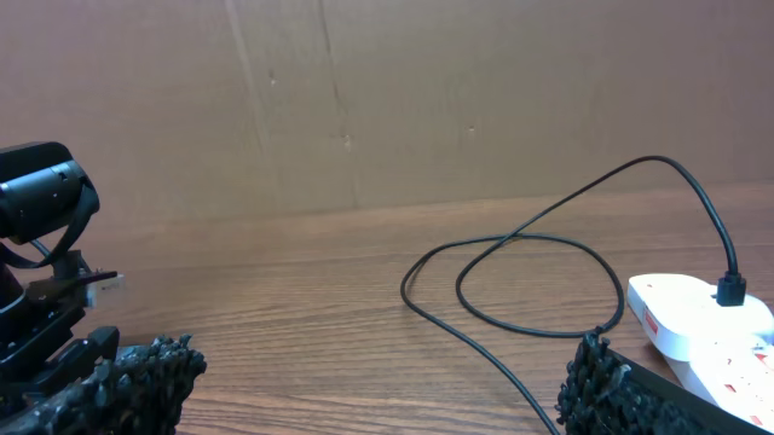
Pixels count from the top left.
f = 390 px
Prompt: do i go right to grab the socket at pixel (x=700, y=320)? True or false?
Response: True

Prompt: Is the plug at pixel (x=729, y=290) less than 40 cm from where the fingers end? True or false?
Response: True

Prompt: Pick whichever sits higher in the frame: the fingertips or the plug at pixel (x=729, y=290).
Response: The plug at pixel (x=729, y=290)

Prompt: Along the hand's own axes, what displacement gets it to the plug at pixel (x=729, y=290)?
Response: Right by 24.0 cm; down by 8.8 cm; forward by 15.3 cm

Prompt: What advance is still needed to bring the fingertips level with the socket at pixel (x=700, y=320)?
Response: About 13.7 cm

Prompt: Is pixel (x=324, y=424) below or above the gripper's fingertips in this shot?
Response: Below

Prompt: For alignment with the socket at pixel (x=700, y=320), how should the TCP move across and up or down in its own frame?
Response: Right by 21.2 cm; down by 10.1 cm

